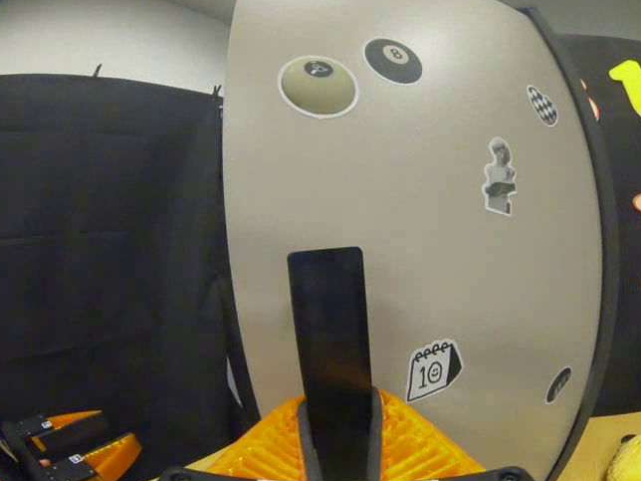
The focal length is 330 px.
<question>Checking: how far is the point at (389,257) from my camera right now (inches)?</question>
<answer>6.8</answer>
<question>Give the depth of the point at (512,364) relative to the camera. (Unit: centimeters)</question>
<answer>20.1</answer>
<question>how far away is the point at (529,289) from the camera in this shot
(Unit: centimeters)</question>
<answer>20.7</answer>
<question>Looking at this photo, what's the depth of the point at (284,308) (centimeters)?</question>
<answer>15.2</answer>
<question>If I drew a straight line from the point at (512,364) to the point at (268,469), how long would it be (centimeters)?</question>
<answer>21.2</answer>
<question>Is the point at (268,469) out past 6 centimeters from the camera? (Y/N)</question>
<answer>Y.</answer>
